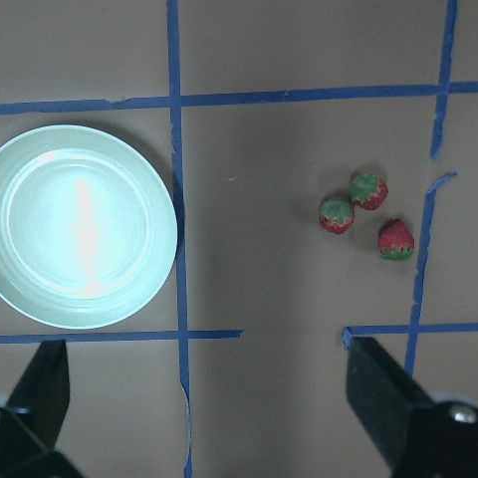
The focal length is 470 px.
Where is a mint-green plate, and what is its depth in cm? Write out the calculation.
Location: (71, 221)
Edge pixels: (72, 125), (72, 328)
Size in the image = 328 - 125 = 203 px
Physical size ≈ 19.8 cm
Depth = focal length · physical size / size in the image = 470 · 19.8 / 203 = 45.8 cm
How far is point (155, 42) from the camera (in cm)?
41.0
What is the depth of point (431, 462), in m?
0.080
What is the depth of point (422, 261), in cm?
46.1
